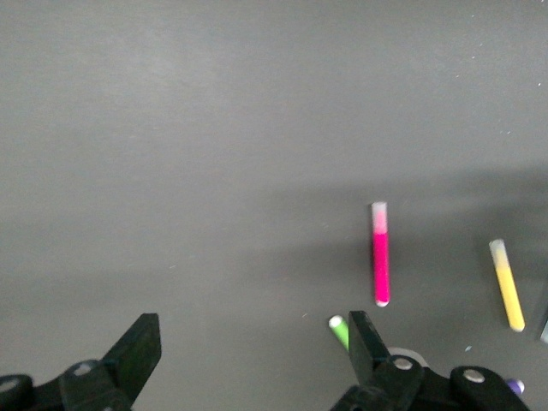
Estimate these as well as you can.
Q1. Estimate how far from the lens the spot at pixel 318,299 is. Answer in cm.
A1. 42.1 centimeters

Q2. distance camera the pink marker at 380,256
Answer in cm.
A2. 40.1 centimeters

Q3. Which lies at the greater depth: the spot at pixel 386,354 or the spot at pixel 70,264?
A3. The spot at pixel 70,264

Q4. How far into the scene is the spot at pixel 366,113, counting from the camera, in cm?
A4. 36.7 centimeters

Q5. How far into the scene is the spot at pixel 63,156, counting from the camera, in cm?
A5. 36.3 centimeters

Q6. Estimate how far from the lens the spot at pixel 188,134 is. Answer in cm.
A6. 36.4 centimeters

